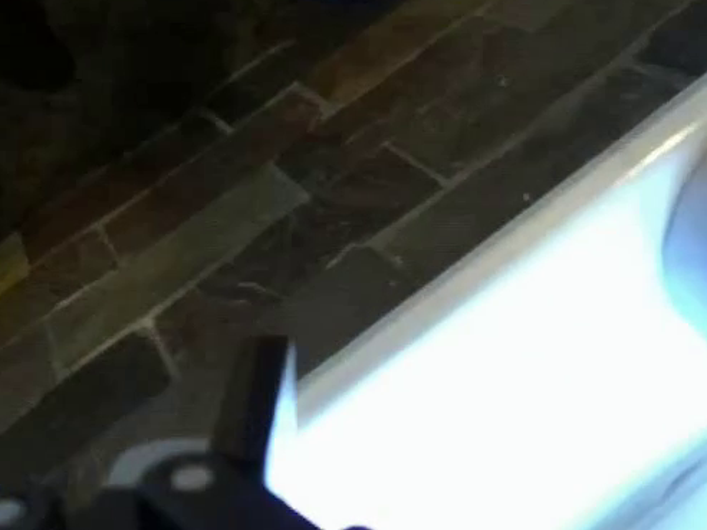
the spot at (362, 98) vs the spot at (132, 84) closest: the spot at (362, 98)
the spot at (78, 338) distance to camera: 0.357m
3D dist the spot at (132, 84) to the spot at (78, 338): 0.147m
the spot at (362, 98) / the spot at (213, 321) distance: 0.116m
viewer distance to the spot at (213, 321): 0.324m
